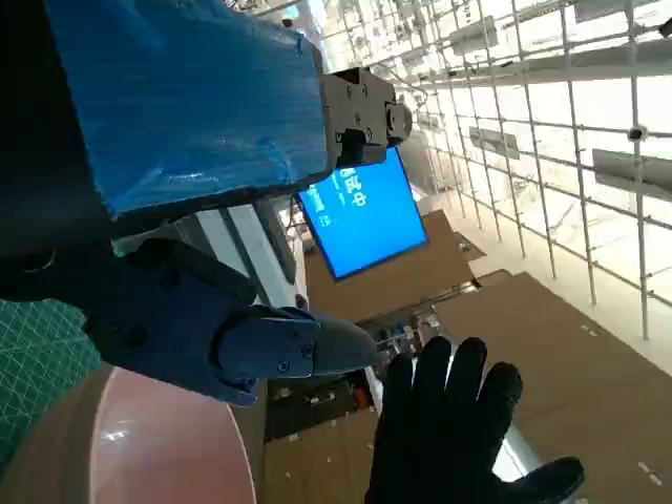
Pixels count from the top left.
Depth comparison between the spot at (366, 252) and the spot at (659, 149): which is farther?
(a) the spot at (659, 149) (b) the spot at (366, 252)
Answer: a
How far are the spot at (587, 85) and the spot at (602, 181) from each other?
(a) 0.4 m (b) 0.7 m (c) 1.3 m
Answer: b
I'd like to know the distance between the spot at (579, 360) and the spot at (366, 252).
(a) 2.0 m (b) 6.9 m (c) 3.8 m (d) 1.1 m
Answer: a
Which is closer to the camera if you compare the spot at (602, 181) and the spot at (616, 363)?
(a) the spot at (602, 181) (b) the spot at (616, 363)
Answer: b
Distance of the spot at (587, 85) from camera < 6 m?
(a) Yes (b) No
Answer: a
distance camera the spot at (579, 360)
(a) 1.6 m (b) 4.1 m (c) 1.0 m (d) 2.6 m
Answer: d
